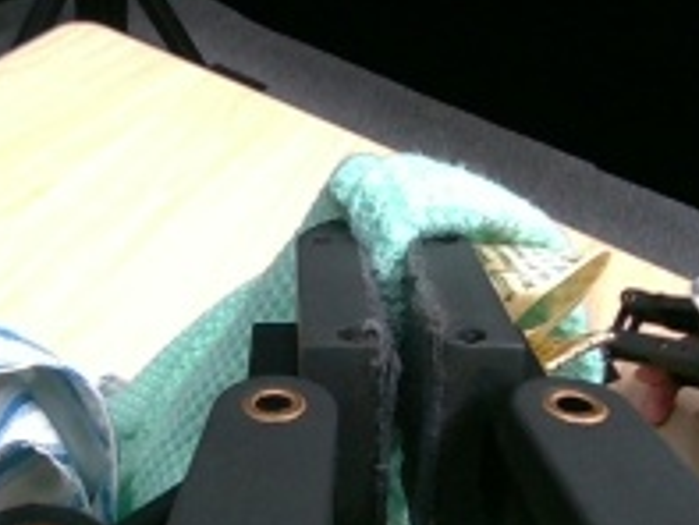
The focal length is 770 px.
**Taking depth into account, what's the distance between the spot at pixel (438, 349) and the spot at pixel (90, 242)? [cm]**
37.0

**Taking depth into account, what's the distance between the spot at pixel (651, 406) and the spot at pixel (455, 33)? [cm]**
97.7

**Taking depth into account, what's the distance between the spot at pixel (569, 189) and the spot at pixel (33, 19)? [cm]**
111.3

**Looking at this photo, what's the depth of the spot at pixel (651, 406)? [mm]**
397

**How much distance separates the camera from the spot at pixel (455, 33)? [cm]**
126.4

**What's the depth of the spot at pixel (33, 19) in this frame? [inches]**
58.1

